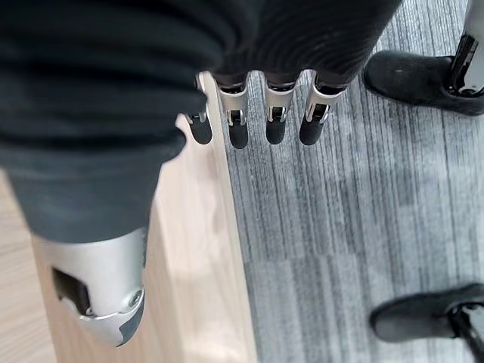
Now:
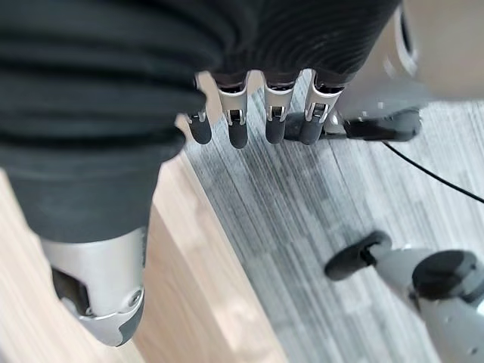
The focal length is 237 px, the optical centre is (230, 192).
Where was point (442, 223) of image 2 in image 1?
out of view
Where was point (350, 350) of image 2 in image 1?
out of view
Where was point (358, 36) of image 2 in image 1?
on the gripper
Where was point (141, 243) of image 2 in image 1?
on the gripper
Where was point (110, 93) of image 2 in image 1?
on the gripper
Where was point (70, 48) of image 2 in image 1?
on the gripper
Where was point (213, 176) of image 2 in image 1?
hidden
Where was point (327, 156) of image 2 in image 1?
[433, 136]
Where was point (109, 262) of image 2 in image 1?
on the gripper
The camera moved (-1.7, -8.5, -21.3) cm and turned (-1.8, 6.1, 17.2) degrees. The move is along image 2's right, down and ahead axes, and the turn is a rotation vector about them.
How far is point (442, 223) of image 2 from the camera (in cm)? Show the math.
Same point in image 1: out of view, so can't triangulate
Estimated depth ≈ 60.2 cm
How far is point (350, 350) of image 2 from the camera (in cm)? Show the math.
Same point in image 1: out of view, so can't triangulate
Estimated depth ≈ 64.4 cm
